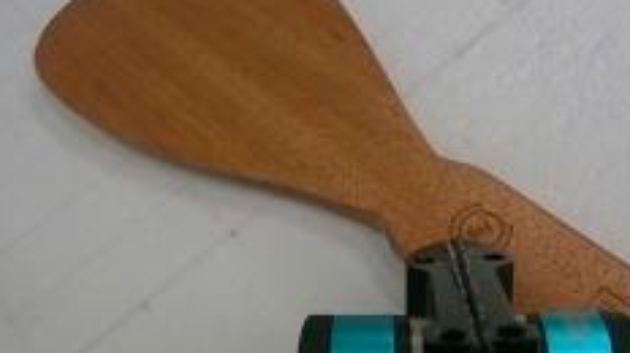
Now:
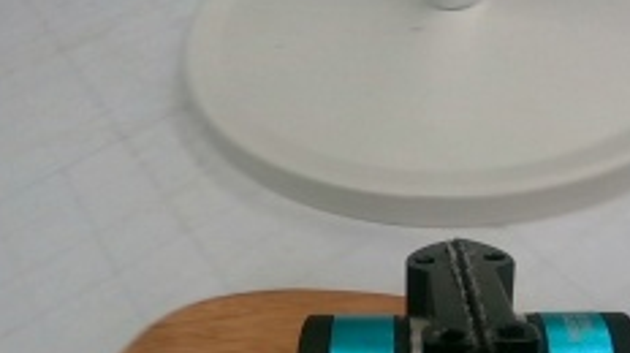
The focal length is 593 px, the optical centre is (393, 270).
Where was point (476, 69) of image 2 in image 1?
out of view
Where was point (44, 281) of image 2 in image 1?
out of view
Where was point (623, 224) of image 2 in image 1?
out of view
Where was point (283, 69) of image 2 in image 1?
out of view
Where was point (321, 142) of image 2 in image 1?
out of view
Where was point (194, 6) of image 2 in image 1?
out of view
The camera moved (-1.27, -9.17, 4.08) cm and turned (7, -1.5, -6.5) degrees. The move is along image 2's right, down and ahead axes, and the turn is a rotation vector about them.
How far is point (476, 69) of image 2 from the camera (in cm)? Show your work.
Same point in image 1: out of view, so can't triangulate
Estimated depth: about 19.2 cm
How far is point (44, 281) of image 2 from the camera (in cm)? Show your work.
Same point in image 1: out of view, so can't triangulate
Estimated depth: about 17.3 cm
